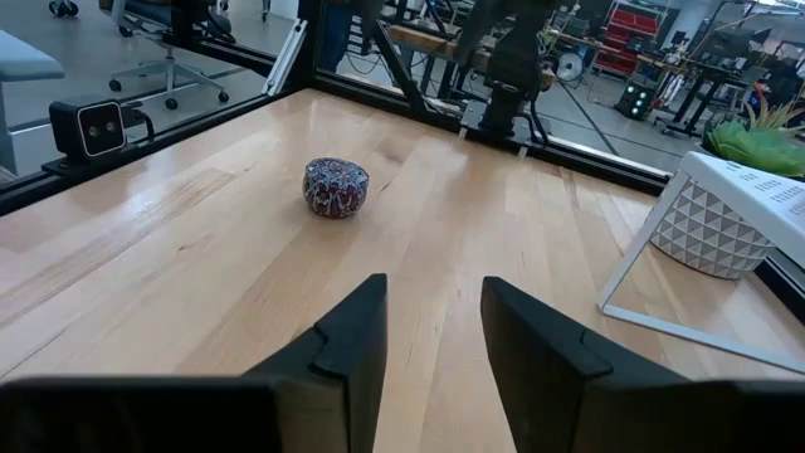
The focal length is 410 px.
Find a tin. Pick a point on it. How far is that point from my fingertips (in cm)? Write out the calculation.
Where the fingertips would meet: at (439, 295), depth: about 10.9 cm
Tin: at (336, 186), depth: about 37.0 cm
Forward = object depth - fingertip depth = 37.0 - 10.9 = 26.1 cm
Right of the fingertips: about -6.8 cm
Down from the fingertips: about -5.3 cm
Total distance = sqrt(forward^2 + right^2 + down^2) = sqrt(26.1^2 + (-6.8)^2 + (-5.3)^2) = 27.5 cm
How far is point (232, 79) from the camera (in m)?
3.027
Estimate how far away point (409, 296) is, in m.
0.323
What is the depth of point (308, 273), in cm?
31.8
